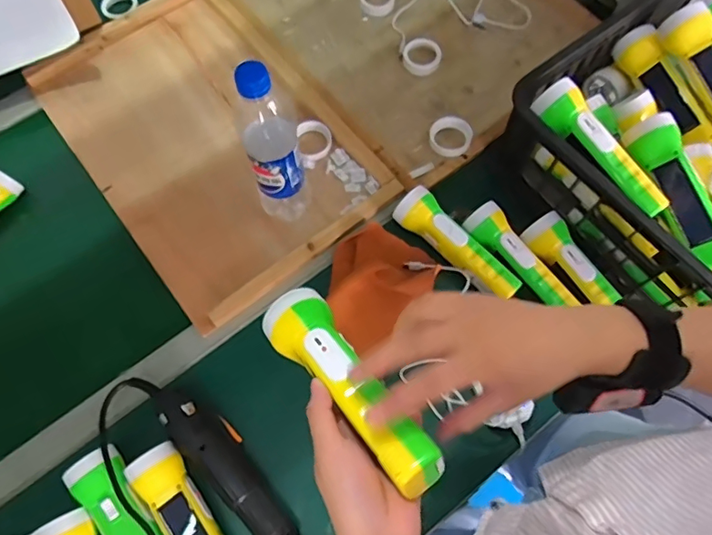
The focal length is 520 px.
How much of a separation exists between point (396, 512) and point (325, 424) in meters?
0.068

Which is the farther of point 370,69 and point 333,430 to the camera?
point 370,69

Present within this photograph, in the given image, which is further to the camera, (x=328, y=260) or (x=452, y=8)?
(x=452, y=8)

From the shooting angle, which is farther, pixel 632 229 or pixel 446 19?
pixel 446 19

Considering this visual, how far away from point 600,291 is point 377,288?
0.817ft

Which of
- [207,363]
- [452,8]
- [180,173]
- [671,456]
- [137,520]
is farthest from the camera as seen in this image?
[452,8]

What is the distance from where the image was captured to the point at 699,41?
57.7cm

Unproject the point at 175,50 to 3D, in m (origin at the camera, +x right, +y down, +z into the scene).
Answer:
(-0.263, -0.315, 0.755)

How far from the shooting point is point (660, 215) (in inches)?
21.60

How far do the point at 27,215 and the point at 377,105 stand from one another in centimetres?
49.8

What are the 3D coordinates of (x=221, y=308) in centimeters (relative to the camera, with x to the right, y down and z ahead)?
(-15.6, 4.7, 60.3)

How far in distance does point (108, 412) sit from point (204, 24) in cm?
55.9

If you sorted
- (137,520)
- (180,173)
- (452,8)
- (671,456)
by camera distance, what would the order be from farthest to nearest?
(452,8) → (180,173) → (137,520) → (671,456)

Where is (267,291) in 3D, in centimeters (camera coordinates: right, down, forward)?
(-10.5, 2.9, 61.5)

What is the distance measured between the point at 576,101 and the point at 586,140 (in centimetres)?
4.2

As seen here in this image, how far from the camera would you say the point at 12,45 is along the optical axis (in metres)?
0.700

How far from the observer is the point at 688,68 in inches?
23.33

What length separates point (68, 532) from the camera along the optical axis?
1.648 ft

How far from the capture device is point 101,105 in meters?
0.725

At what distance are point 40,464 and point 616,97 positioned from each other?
0.823 m

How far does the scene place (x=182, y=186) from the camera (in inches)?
26.80

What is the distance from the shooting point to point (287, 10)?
78.3 centimetres

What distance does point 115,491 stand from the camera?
509 millimetres
